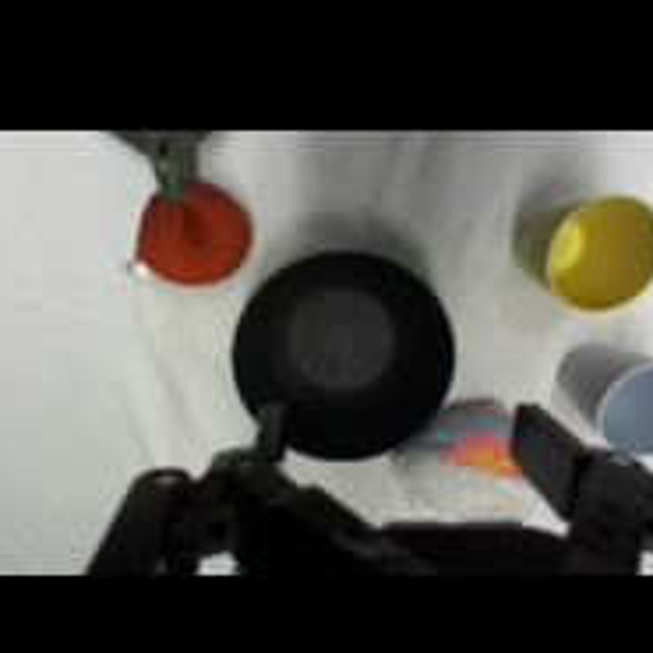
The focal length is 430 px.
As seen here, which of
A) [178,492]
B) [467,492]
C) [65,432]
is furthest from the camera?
[65,432]

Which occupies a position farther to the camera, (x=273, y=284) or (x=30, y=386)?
(x=30, y=386)

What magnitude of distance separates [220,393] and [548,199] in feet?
1.107

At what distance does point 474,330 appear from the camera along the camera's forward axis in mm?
391

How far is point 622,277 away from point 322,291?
23.0 centimetres

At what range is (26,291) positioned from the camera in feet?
1.274

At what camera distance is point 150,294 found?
0.387 m

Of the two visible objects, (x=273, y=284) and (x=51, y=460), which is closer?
(x=273, y=284)

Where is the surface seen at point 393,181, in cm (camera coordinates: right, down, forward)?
(5.5, -11.9, 36.3)

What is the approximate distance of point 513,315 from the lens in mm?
387

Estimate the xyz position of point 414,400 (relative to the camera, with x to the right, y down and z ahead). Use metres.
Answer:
(0.075, 0.063, 0.359)

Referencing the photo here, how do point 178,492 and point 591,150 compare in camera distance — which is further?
point 591,150

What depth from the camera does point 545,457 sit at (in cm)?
12.9

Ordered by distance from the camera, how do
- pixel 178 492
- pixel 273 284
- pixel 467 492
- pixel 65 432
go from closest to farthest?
pixel 178 492
pixel 273 284
pixel 467 492
pixel 65 432

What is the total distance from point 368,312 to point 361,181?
0.360 feet

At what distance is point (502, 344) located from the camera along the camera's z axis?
1.291ft

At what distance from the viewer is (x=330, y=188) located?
1.197ft

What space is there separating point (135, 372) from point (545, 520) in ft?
1.455

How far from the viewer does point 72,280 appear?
38.5 centimetres

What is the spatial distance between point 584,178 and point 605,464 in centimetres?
32.9

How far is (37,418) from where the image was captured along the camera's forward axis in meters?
0.418

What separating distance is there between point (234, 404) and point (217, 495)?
0.318 metres

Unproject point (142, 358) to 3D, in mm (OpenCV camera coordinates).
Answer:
(-173, 30, 401)
